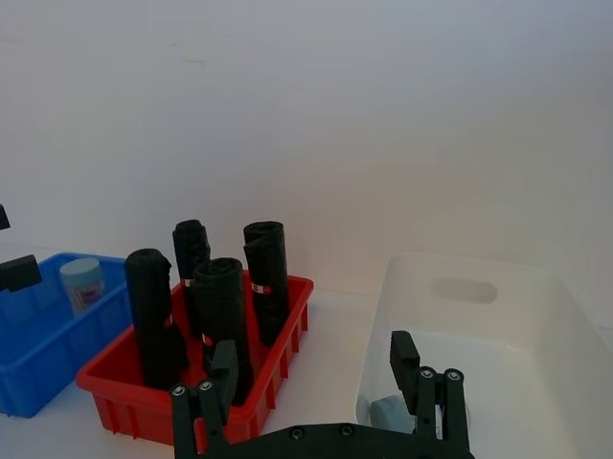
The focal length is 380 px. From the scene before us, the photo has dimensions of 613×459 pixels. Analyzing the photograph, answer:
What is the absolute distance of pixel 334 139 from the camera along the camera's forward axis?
529 mm

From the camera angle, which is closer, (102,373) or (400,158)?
(102,373)

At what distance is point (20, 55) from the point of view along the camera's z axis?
620 millimetres

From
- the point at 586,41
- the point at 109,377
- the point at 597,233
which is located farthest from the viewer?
the point at 597,233

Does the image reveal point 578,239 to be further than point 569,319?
Yes

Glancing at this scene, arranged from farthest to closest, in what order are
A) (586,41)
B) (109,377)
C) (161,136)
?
1. (161,136)
2. (586,41)
3. (109,377)

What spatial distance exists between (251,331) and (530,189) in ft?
1.348

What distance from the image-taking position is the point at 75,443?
1.196 ft

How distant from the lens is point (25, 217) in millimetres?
765

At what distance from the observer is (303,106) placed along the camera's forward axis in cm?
52.4

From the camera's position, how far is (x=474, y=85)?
0.455 m

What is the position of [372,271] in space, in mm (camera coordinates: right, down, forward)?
(105, 65, 593)

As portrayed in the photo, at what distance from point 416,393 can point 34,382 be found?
415mm

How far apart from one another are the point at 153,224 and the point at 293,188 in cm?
28.0

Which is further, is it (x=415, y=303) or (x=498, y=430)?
(x=415, y=303)

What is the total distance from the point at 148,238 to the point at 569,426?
25.92 inches

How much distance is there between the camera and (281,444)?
0.356 ft

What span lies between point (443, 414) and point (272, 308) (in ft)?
1.114

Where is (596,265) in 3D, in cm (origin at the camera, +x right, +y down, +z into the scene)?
(38.5, 4.7, 49.4)

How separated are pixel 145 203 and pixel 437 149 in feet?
1.610

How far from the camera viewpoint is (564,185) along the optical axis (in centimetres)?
46.9

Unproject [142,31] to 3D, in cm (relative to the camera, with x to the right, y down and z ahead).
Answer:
(-23.8, -29.2, 54.7)

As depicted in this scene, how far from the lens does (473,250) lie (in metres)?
0.534
